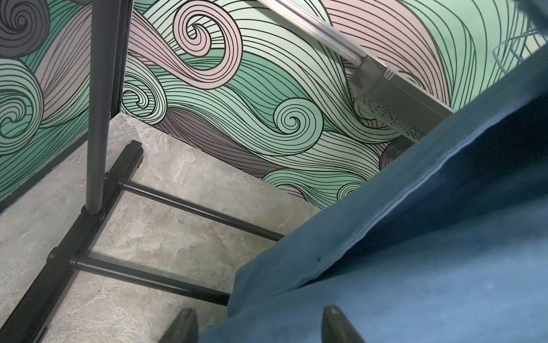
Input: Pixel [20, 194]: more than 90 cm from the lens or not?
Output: no
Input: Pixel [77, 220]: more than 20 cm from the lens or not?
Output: yes
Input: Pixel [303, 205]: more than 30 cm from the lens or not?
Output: yes
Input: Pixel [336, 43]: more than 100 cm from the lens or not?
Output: no
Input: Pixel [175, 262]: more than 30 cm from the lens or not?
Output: yes
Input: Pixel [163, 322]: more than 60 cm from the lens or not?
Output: no
